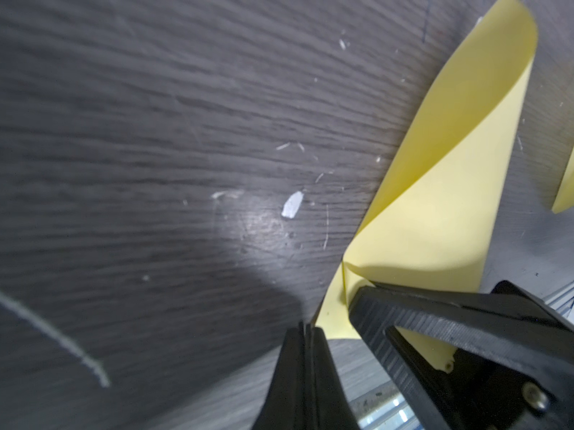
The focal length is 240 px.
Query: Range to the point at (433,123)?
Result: 8.8 centimeters
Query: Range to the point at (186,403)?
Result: 8.5 centimeters
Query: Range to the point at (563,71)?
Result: 14.1 centimeters
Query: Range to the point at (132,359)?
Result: 7.1 centimeters
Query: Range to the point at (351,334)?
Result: 11.6 centimeters
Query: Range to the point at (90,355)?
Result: 6.6 centimeters
